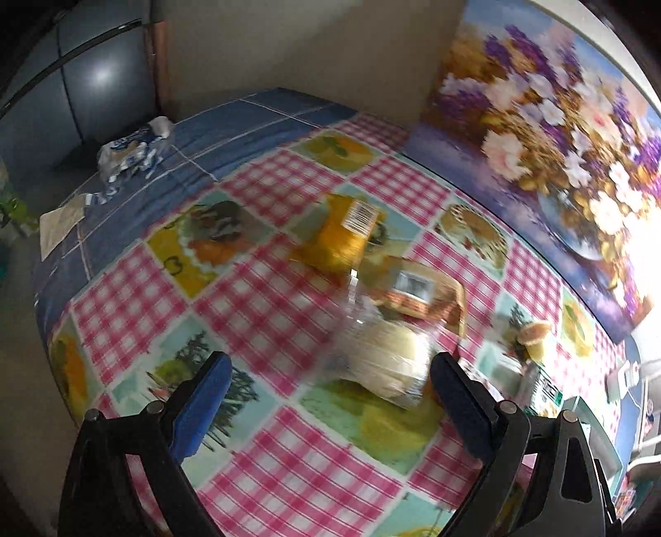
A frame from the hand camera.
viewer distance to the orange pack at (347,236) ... 21.7 cm
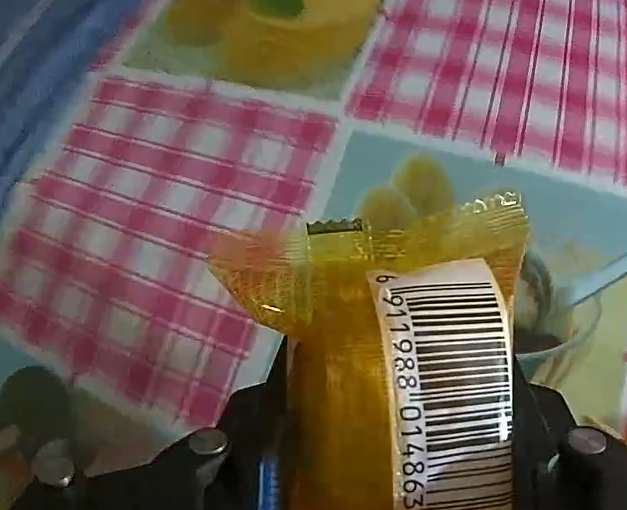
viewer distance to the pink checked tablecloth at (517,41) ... 19.1 cm
